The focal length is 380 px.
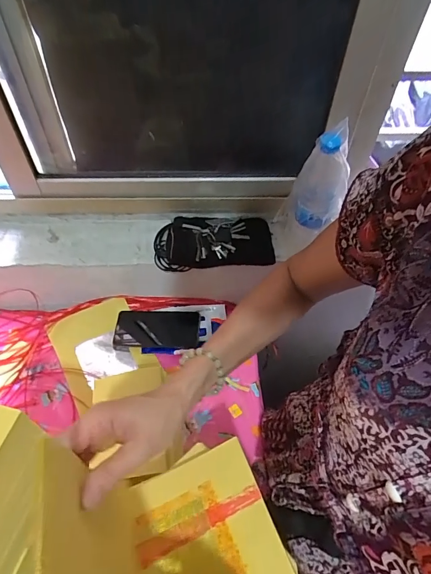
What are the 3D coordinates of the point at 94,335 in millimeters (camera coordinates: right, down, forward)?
(-242, 97, 753)

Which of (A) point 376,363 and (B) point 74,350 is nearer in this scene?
(A) point 376,363

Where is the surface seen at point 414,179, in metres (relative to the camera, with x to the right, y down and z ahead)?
(0.136, -0.074, 0.257)

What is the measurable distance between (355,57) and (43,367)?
0.722 metres

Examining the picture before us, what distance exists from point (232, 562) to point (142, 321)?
19.50 inches

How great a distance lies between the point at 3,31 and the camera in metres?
0.553

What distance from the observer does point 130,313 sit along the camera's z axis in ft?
2.540

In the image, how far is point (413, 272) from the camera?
245 millimetres

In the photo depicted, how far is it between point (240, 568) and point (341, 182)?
51.6 centimetres

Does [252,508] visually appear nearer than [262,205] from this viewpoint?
Yes

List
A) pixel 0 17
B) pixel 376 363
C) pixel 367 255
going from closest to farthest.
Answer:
pixel 376 363 → pixel 367 255 → pixel 0 17

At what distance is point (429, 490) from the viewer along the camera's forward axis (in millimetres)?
220

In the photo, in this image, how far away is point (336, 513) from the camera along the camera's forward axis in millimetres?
311

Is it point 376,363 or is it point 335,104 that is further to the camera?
point 335,104

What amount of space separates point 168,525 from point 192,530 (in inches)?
1.08

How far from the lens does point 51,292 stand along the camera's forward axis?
76.3 centimetres

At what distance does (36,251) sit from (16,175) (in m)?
0.139

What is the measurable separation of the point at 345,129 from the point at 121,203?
411 mm

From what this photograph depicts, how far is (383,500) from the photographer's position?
25.1 centimetres

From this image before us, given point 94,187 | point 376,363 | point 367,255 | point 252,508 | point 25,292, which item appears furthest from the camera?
point 25,292

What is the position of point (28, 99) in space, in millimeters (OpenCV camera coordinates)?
(-317, -318, 635)

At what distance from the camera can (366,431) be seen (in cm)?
25.4

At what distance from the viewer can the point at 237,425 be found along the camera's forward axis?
649mm
